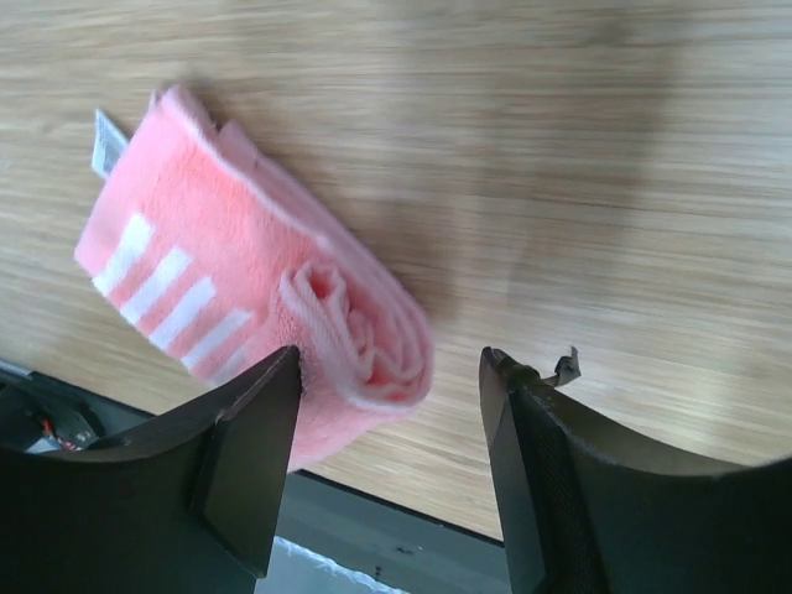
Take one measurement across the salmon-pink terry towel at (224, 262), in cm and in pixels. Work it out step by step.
Actual span ≈ 13.5 cm
Opposite edges: (117, 162), (391, 419)
Span in the image = √((391 − 117)² + (419 − 162)²) = 376 px
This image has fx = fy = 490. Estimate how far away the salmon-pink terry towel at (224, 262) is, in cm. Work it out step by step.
Depth = focal length × actual span ÷ span in the image = 490 × 13.5 ÷ 376 = 17.6 cm
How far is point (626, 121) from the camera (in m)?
0.117
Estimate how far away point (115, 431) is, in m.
0.412
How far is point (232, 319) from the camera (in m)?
0.196
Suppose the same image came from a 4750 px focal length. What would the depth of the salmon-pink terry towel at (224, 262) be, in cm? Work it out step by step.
Depth = focal length × actual span ÷ span in the image = 4750 × 13.5 ÷ 376 = 170.5 cm
